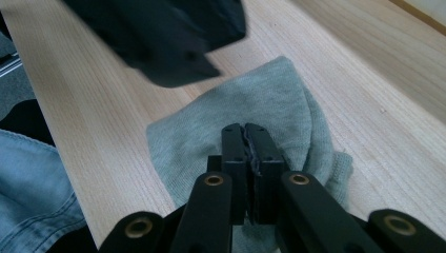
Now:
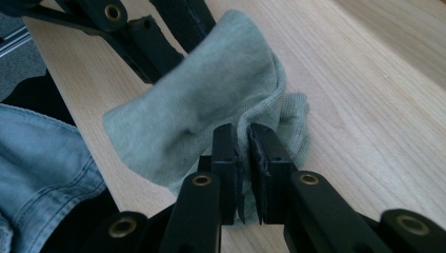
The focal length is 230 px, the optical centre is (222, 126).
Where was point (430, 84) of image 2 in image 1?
[430, 119]
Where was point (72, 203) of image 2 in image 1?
[54, 237]
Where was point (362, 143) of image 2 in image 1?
[359, 183]
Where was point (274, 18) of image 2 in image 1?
[265, 47]
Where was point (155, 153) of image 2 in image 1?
moved
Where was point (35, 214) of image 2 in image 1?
[13, 250]
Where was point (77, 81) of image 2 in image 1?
[64, 111]
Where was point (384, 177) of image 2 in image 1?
hidden
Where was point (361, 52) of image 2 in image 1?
[356, 83]
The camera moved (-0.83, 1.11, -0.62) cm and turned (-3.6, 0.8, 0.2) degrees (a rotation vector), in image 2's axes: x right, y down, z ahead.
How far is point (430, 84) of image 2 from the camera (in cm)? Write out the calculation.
Match in image 1: (430, 119)
Lens distortion: small
Corrected for the turn = (430, 119) rotated by (3.6, -0.8, -0.2) degrees = (425, 104)
Parallax in y = 104 - 84 = 20 px
Pixels from centre = 104 - 126 = -22 px
Depth = (focal length · move down - pixels from centre · move ahead) / parallax = (230 · 1.11 - (-22) · (-0.62)) / 20 = (255.3 - 13.64) / 20 = 241.66 / 20 = 12.1 cm
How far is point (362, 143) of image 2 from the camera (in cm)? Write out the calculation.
Match in image 1: (359, 183)
Lens distortion: small
Corrected for the turn = (359, 183) rotated by (3.6, -0.8, -0.2) degrees = (353, 167)
Parallax in y = 167 - 143 = 24 px
Pixels from centre = 167 - 126 = 41 px
Depth = (focal length · move down - pixels from centre · move ahead) / parallax = (230 · 1.11 - 41 · (-0.62)) / 24 = (255.3 - (-25.42)) / 24 = 280.72 / 24 = 11.7 cm
